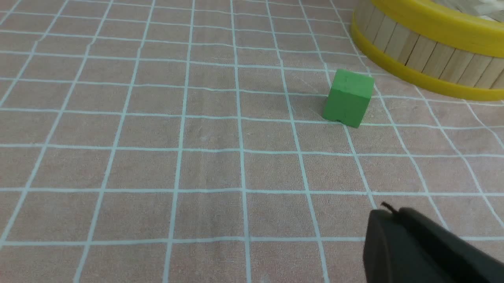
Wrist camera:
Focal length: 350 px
Prompt: Can I get the width of the green cube located at (x=349, y=98) (m)? Tell me briefly.
Response: 0.034 metres

